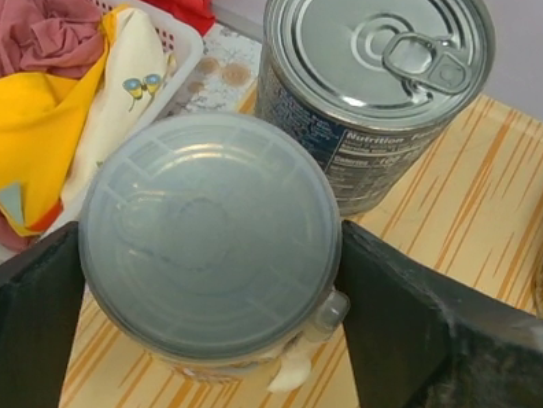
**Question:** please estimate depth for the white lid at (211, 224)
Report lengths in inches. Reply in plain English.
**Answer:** It's 5.1 inches away.

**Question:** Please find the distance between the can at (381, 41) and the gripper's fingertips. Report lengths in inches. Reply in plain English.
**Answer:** 4.0 inches.

